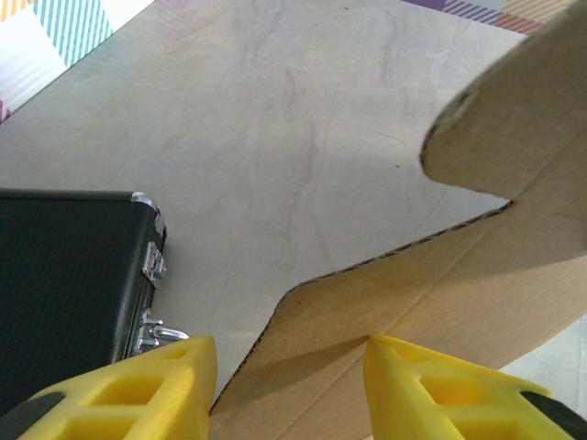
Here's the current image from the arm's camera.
If the paper box at (440, 293) were dragged vertically to the bottom of the photo, would the bottom-right quarter contain it? Answer: Yes
Suppose someone pokes the paper box at (440, 293) so it slides right in the picture; does it go toward the centre or away from the centre of the frame? Answer: Away from the centre
